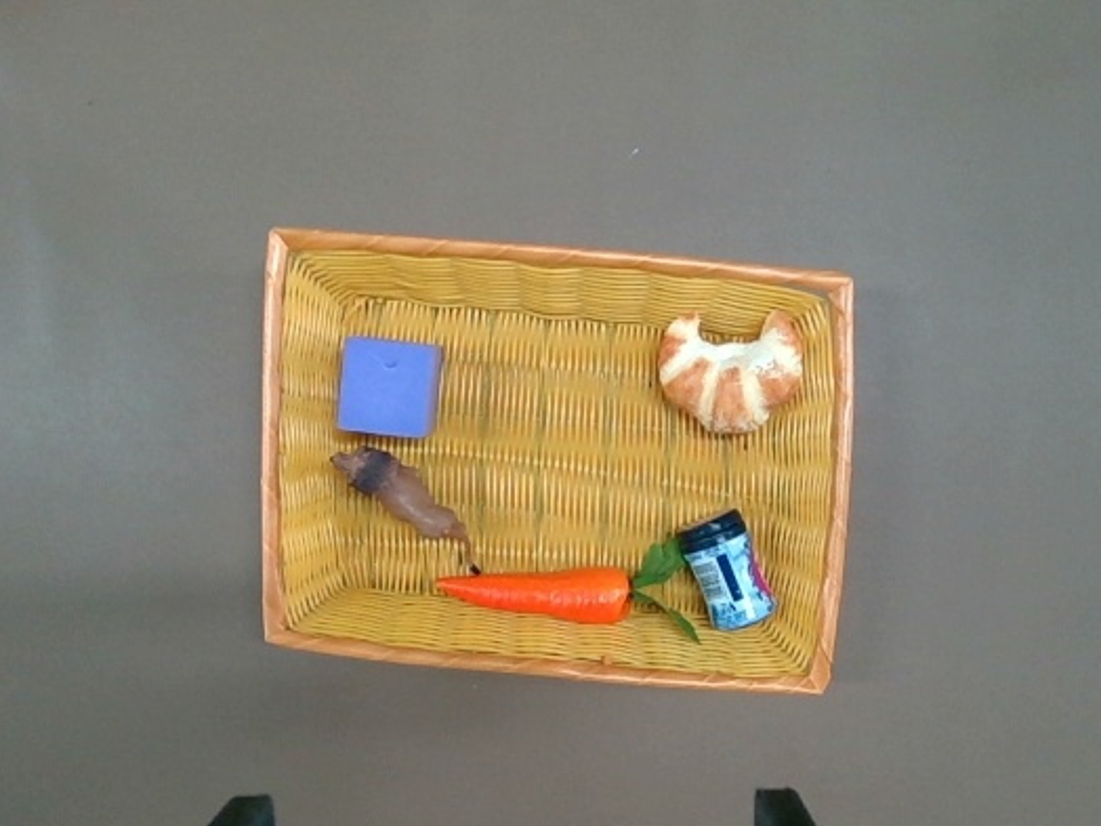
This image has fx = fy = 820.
### If the croissant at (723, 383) were moved slightly leftward in the frame, would it get farther from the purple block at (391, 379) in the image?
(A) no
(B) yes
(A) no

### In image coordinates where x increases rightward, what sign, negative or positive, does the horizontal displacement from the croissant to the purple block at (391, 379) have?
(A) negative
(B) positive
(A) negative

